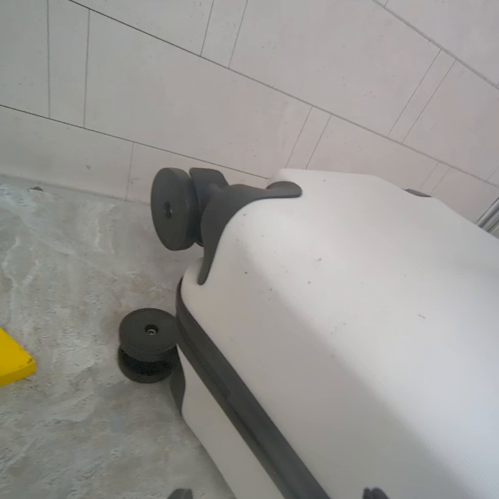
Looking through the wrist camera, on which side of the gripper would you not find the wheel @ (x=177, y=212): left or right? right
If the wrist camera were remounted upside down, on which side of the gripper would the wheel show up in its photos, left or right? right
